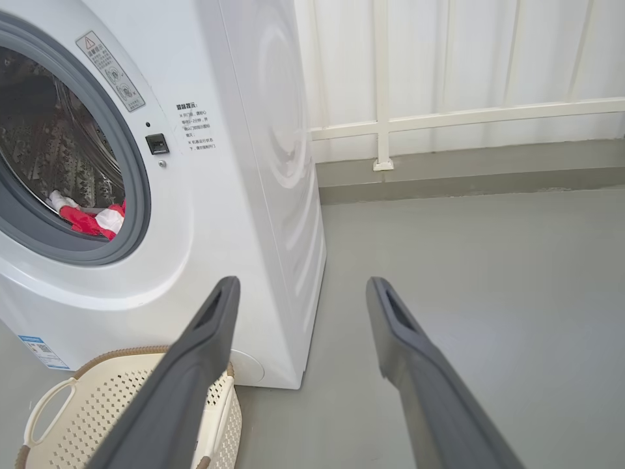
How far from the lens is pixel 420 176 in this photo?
3.642 ft

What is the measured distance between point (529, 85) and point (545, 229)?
1.714 feet

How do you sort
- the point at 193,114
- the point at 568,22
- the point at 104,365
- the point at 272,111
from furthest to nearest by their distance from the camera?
the point at 568,22 → the point at 104,365 → the point at 272,111 → the point at 193,114

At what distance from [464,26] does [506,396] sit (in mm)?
1046

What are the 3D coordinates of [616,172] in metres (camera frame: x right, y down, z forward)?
(0.920, -0.188, 0.974)

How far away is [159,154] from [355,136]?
98.4cm

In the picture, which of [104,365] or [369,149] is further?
[369,149]

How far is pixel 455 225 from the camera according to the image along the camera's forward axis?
947 mm

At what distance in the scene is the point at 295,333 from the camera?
1.803ft

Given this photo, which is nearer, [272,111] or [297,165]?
[272,111]

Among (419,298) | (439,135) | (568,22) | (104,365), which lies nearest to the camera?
(104,365)

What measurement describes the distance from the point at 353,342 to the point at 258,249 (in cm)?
35.7

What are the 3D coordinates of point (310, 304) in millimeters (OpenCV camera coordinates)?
(-3, 148, 662)

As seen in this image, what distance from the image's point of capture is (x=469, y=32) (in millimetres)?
1008

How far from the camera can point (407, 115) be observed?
116.6cm

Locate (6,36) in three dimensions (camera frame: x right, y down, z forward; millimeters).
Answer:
(-322, -210, 302)

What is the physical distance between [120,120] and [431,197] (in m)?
0.982

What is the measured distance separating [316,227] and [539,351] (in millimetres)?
487

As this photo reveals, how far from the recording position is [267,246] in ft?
1.383

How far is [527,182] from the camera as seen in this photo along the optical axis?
3.409 ft

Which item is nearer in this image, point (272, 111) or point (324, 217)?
point (272, 111)

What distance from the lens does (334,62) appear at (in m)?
1.094

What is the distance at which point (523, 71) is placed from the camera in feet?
3.425
